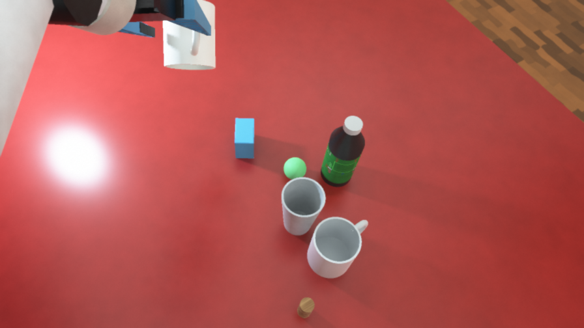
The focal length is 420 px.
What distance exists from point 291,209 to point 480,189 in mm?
383

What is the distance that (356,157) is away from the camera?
28.36 inches

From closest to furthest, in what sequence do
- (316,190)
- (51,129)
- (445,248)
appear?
(316,190) → (445,248) → (51,129)

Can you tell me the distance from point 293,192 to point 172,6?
1.200ft

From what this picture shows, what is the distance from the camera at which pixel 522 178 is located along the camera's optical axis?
84.9cm

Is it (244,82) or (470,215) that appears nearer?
(470,215)

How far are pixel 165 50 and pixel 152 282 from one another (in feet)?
1.220

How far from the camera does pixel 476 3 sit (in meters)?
2.132

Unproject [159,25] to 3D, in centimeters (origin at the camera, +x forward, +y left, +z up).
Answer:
(98.4, 31.3, 32.8)

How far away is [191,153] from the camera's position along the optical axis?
0.815 metres

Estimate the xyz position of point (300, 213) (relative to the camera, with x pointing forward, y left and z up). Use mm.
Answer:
(766, -15, -91)

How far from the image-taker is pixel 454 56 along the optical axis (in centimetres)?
101.2

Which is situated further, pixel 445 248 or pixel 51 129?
pixel 51 129

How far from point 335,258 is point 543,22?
2018mm

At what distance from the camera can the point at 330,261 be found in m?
0.642

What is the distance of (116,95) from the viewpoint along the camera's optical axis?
0.871m

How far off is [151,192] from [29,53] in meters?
0.542

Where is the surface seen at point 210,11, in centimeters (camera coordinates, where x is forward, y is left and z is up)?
(61.3, 11.9, 22.4)

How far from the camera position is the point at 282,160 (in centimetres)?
82.5

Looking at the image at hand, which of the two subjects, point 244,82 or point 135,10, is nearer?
point 135,10

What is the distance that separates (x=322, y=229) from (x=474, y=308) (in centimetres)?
29.0

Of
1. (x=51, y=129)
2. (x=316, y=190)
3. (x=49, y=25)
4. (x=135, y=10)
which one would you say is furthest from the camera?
(x=49, y=25)

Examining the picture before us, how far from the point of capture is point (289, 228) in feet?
2.377
